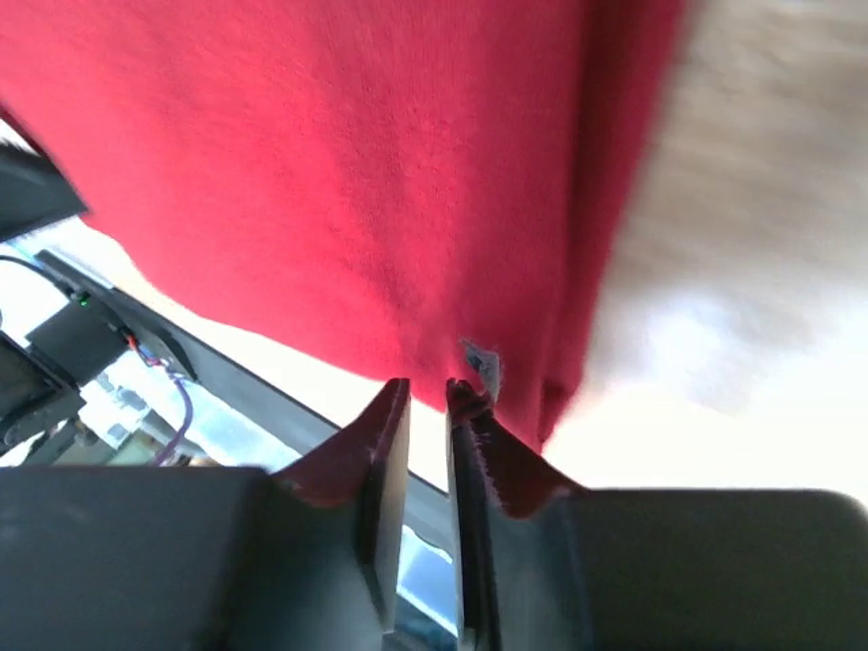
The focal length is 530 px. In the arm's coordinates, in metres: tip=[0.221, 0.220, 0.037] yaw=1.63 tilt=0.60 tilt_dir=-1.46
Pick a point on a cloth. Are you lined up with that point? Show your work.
Cloth: at (372, 183)
Where the gripper would land, going straight down: (451, 358)
Offset right in the image: about -0.025 m
Offset up in the image: about 0.051 m
Image right, in the arm's axes = (cos(yaw), sin(yaw)) = (cos(1.63), sin(1.63)) = (-0.059, 0.998)
Image up, in the arm's axes = (-sin(yaw), cos(yaw)) = (-0.998, -0.059)
Move = offset right * image right + offset up * image up = -0.025 * (-0.059, 0.998) + 0.051 * (-0.998, -0.059) = (-0.049, -0.028) m
Goal = tip + move = (0.221, 0.220) + (-0.049, -0.028) = (0.172, 0.192) m
Distance to move = sqrt((-0.049)^2 + (-0.028)^2) = 0.056 m
Lined up (within 0.02 m)? 0.056 >= 0.02, so no
